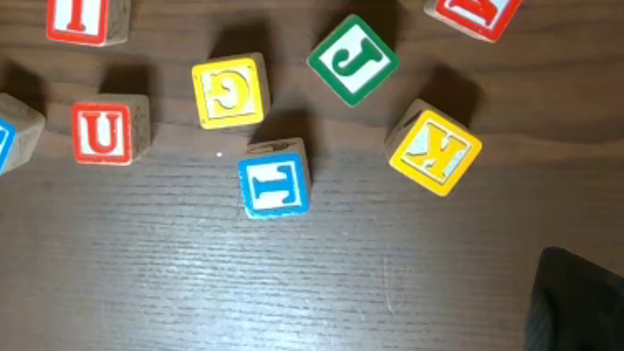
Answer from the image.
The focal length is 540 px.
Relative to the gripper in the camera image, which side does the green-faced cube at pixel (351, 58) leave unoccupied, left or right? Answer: left
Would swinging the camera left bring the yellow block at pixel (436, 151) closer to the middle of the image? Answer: no
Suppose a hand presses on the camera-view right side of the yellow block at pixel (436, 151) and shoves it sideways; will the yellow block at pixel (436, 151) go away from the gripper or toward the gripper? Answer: toward the gripper
